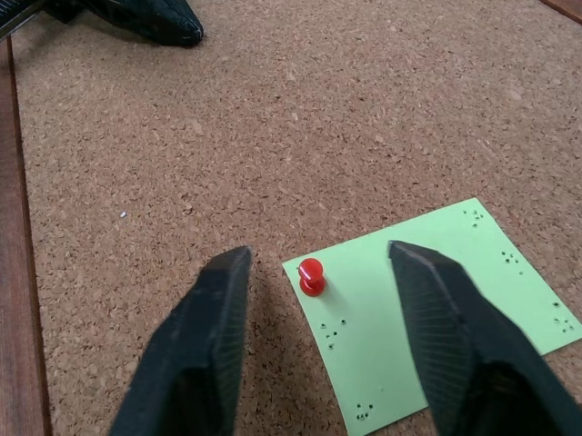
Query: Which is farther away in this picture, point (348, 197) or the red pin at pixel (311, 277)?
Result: Point (348, 197).
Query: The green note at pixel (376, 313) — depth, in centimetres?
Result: 10.7 centimetres.
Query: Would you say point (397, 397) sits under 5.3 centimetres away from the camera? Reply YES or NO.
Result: NO.
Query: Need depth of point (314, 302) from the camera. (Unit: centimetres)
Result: 10.9 centimetres.
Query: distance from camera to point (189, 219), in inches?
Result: 5.0 inches.
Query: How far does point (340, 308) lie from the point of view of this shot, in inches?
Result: 4.3 inches.
